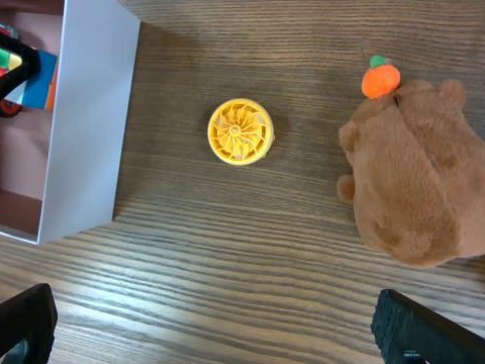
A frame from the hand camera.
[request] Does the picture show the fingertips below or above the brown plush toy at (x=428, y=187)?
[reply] below
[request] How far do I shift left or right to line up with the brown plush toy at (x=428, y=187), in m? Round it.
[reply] right 0.10
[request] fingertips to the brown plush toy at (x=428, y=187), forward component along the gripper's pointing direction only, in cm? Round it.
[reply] 8
